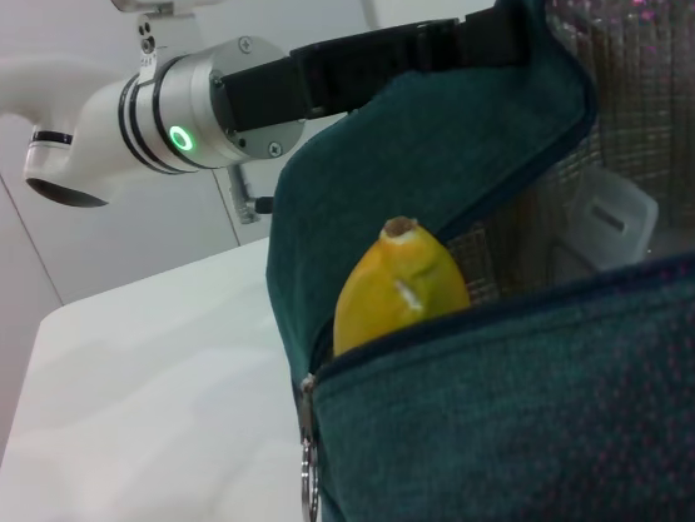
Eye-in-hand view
In terms of depth, which comes first from the camera: point (88, 264) or point (127, 332)? point (127, 332)
Point (21, 437) and point (55, 253): how much farther off is the second one, in m? Number only. 0.977
Where along the depth axis is point (381, 5), counting from the camera, in m? Number only. 1.230
Depth of point (77, 316) from the viewer, in m? Number only. 0.689
